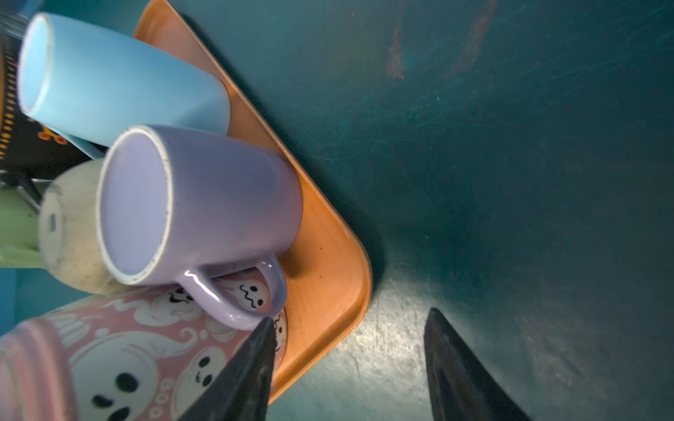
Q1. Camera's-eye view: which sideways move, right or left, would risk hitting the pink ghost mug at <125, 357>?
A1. left

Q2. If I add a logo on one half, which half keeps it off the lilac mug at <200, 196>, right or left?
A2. right

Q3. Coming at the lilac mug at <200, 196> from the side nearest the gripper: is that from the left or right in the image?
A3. right

